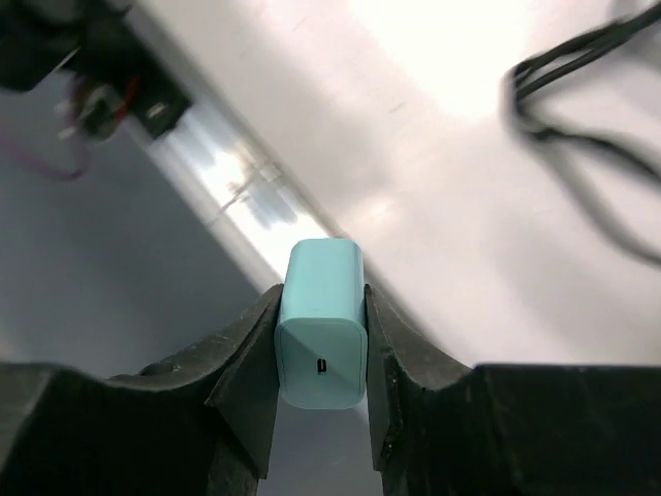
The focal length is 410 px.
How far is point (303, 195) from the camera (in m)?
0.38
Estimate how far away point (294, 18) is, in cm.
36.5
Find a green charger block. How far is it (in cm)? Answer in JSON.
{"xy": [320, 331], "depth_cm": 11.6}
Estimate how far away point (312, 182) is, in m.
0.38
